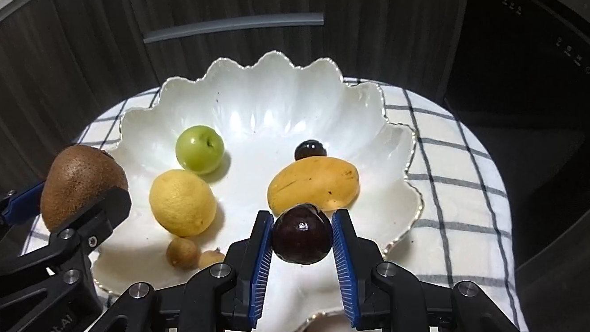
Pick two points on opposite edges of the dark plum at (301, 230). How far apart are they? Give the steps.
Actual size: about 2.6 cm
Edges: (301, 203), (301, 264)
Apparent size = 264 - 203 = 61 px
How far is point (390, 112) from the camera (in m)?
0.325
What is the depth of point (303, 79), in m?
0.292
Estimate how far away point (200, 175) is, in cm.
25.2
